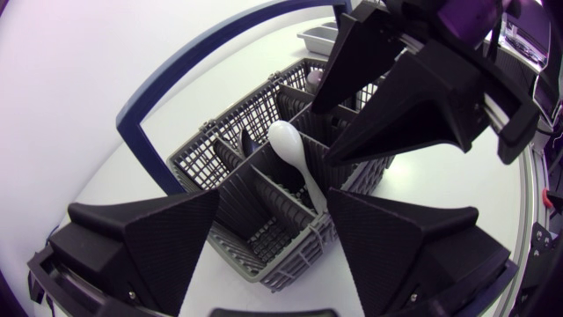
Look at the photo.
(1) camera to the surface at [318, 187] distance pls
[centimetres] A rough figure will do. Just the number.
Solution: 18
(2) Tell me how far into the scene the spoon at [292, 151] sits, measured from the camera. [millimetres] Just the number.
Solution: 164
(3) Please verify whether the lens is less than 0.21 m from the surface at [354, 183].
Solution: Yes.
